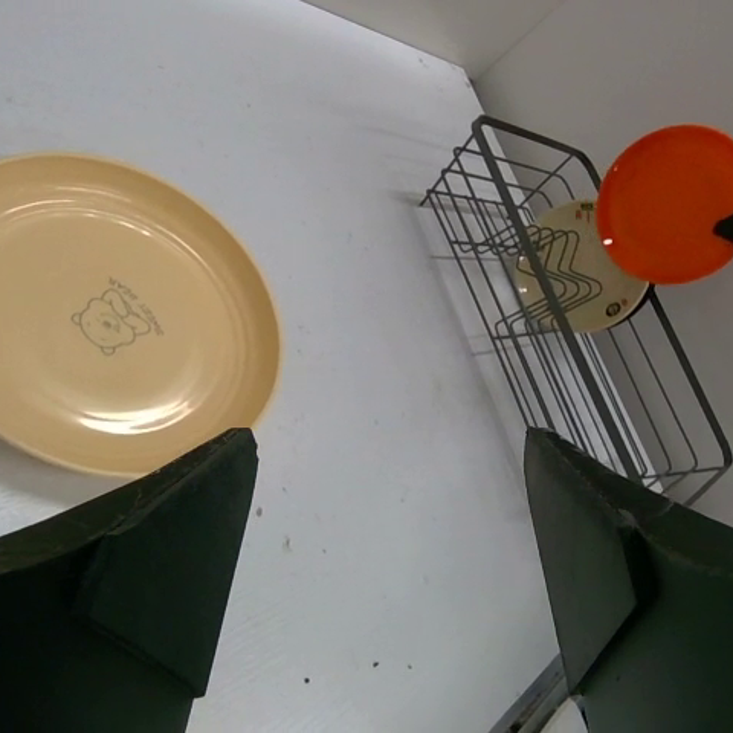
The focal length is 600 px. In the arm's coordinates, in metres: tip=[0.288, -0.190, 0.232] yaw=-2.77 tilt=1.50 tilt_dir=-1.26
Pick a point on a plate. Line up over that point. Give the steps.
Plate: pixel (96, 319)
Where the gripper would land: (94, 598)
Offset right in the image ≈ -0.041 m
Offset up in the image ≈ 0.145 m
Image right, in the arm's axes = (cos(yaw), sin(yaw)) = (cos(-2.77), sin(-2.77)) = (-0.932, -0.363)
Image up, in the arm's axes = (-sin(yaw), cos(yaw)) = (0.363, -0.932)
Move = offset right × image right + offset up × image up = -0.041 × (-0.932, -0.363) + 0.145 × (0.363, -0.932) = (0.091, -0.120) m
New position = tip + move = (0.288, -0.190) + (0.091, -0.120) = (0.379, -0.310) m
Length of the move = √(0.091² + (-0.120)²) = 0.151 m
Already lined up (within 0.02 m)? 0.151 ≥ 0.02, so no
